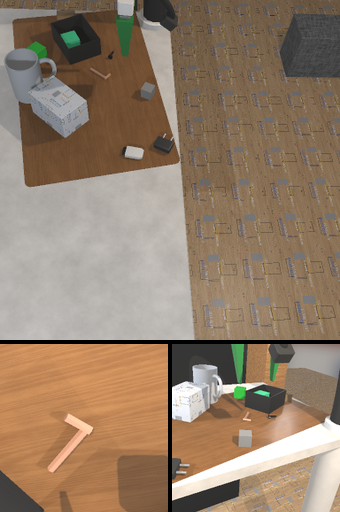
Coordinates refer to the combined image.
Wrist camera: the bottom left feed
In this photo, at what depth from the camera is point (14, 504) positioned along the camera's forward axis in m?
0.256

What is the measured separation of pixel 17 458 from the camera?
252 mm

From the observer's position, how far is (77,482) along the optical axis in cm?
26.7

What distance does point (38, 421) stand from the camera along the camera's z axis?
0.231 metres

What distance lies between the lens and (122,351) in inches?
7.78
